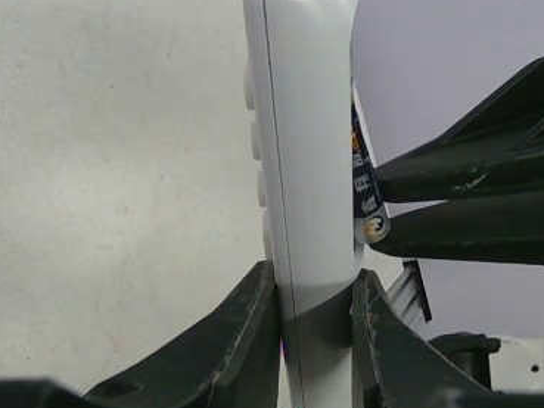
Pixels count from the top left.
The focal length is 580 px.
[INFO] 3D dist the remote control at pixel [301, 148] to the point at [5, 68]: 24.7cm
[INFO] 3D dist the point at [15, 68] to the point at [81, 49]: 5.1cm
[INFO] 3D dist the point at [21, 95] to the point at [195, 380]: 27.0cm
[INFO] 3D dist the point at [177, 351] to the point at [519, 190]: 8.6cm
